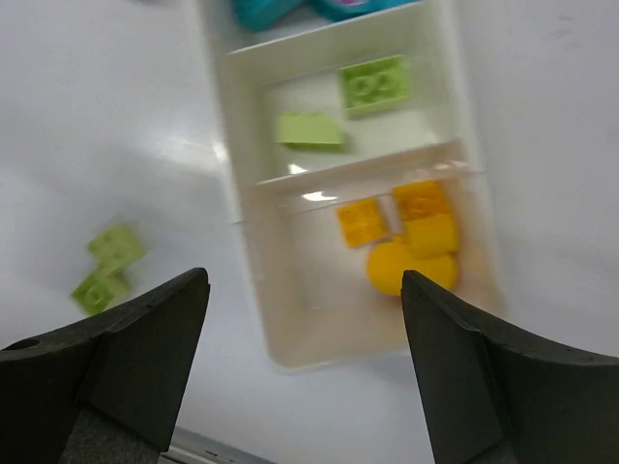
Tell me the distance from the camera to pixel (181, 84). No need to be exact.
Answer:
Looks like 32 cm.
Pixel (453, 335) is how far from the camera? No need to be exact.
Answer:
It's about 9 cm away.
Need depth of pixel (179, 351) from the camera. No need to be exact.
Answer:
Roughly 12 cm.
Is pixel (317, 438) less than 60 cm from the camera?
Answer:
Yes
which one is more distant pixel (368, 185) or pixel (448, 360)
Answer:
Farther: pixel (368, 185)
Say the depth of pixel (68, 49). No need to be exact.
Answer:
Its depth is about 33 cm.
what's the real distance pixel (68, 49) to pixel (179, 351)
No need to be exact.
Answer:
Looks like 33 cm.
